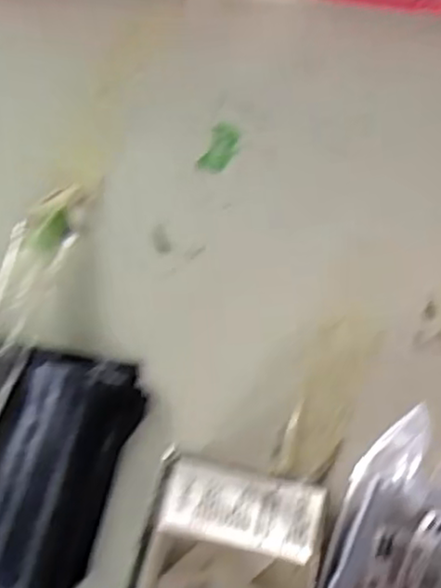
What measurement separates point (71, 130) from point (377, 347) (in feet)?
0.909

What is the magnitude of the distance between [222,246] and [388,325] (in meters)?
0.134

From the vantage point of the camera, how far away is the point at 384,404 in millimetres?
460

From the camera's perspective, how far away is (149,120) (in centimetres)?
55.6

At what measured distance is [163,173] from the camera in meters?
0.548

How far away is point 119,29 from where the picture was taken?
0.577 m

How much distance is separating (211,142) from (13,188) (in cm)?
15.1

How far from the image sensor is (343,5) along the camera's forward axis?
552mm

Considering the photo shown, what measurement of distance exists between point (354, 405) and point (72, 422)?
188 mm

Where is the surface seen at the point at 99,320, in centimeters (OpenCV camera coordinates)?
(-8.2, 2.1, 50.6)

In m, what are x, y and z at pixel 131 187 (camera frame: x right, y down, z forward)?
(-0.063, -0.077, 0.546)

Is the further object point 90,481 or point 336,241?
point 336,241

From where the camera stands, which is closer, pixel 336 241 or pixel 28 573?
pixel 28 573

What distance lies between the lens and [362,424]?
45.7cm

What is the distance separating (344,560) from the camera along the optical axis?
376mm

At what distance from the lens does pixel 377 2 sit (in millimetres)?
544

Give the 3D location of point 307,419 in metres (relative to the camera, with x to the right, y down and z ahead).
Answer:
(0.060, 0.086, 0.460)

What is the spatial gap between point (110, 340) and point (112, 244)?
7.4 centimetres

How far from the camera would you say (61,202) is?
542mm

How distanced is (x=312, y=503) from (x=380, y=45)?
0.356 m
